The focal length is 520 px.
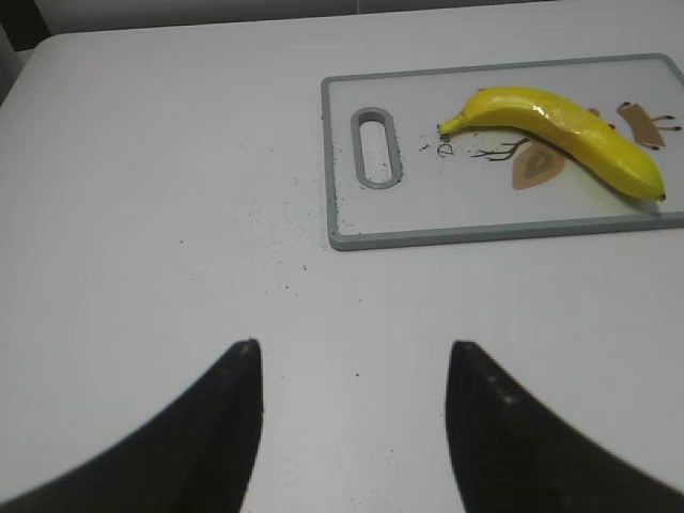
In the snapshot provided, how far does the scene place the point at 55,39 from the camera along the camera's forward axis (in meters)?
0.66

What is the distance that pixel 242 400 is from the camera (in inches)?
3.89

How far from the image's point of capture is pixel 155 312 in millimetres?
395

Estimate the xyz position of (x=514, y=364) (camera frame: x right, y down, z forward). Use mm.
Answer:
(112, 81, 347)

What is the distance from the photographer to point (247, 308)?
0.39m

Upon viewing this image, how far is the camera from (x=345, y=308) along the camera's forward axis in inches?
15.14

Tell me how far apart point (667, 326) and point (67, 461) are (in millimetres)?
398

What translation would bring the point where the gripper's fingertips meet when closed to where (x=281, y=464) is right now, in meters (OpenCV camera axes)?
(-0.040, 0.102, 0.199)

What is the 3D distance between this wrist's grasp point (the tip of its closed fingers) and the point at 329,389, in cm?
23.6

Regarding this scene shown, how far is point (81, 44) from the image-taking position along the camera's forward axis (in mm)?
649

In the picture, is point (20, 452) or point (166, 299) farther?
point (166, 299)

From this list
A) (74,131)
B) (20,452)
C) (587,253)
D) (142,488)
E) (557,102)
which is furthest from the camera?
(74,131)

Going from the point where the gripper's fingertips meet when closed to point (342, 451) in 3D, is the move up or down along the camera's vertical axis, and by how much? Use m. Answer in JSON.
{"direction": "down", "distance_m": 0.095}

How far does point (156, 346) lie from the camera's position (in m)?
0.38

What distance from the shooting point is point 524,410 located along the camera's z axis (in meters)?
0.09

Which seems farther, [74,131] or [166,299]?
[74,131]

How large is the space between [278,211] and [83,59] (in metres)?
0.36

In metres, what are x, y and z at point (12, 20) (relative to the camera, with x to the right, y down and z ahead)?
(-0.419, -0.279, 0.666)

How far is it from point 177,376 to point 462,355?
0.29 m

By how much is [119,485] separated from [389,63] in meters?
0.56

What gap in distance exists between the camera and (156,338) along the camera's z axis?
38.1cm

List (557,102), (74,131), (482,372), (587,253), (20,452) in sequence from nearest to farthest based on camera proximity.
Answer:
(482,372), (20,452), (587,253), (557,102), (74,131)

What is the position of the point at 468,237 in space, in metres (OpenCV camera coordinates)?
(0.098, -0.003, 0.414)

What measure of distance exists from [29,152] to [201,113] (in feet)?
0.56

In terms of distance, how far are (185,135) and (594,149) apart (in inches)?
14.70

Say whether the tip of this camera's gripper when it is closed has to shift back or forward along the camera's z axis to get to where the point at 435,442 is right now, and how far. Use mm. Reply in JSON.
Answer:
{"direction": "forward", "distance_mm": 200}

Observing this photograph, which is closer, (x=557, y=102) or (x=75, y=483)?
(x=75, y=483)
